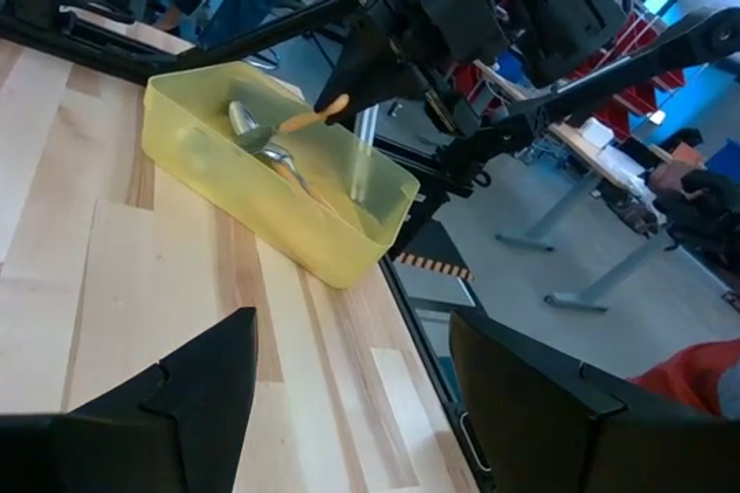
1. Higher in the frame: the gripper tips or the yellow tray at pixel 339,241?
the yellow tray at pixel 339,241
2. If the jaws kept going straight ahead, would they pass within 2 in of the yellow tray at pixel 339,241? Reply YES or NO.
NO
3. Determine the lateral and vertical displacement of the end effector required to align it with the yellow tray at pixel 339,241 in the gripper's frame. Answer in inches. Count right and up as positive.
[0.4, -2.6]
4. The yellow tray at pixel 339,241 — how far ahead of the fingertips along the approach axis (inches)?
10.2
